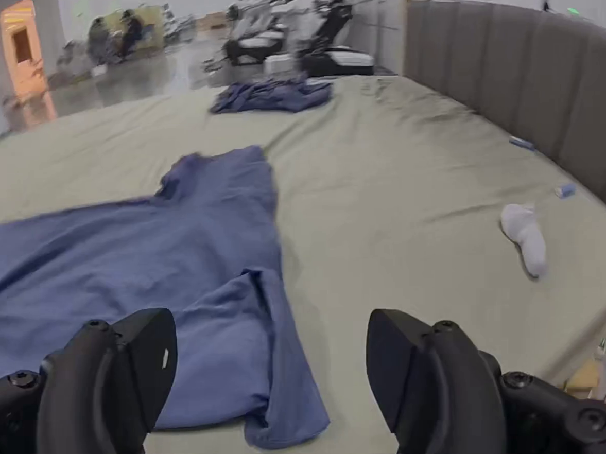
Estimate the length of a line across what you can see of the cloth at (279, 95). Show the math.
Real size ≈ 34.2 cm
Edge pixels: (217, 96), (331, 95)
Size in pixels = √((331 - 217)² + (96 - 95)²) = 114 px
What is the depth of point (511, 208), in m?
0.350
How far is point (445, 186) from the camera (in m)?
0.446
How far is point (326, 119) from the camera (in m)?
0.708
